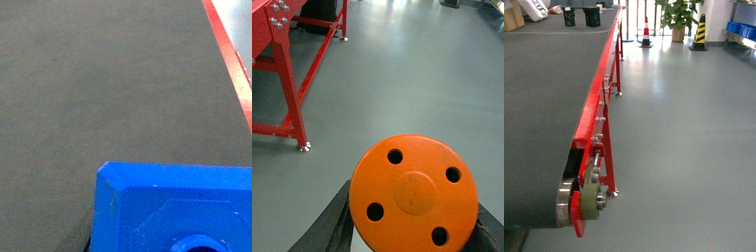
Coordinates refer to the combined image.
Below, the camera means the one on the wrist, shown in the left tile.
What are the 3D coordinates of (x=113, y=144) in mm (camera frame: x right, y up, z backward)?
(-18, -29, -477)

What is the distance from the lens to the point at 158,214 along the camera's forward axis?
2.56 inches

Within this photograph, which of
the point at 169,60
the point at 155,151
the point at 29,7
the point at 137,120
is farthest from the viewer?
the point at 29,7

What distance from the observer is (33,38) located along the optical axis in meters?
0.86

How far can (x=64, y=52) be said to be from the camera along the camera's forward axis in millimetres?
769

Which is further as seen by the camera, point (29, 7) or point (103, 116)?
point (29, 7)

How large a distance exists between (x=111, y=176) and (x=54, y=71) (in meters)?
0.65

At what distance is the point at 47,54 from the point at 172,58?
29.6 cm

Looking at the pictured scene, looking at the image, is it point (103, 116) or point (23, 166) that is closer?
point (23, 166)

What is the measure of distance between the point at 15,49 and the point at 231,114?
56.1cm

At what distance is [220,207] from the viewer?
6.5 cm

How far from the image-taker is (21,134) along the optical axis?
0.53 meters

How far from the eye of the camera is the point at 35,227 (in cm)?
37.4

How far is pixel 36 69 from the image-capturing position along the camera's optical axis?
0.71m

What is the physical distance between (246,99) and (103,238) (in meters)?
0.52

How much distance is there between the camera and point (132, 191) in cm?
6.5

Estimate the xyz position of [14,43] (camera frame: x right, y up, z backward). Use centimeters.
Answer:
(-28.3, 20.9, -84.4)
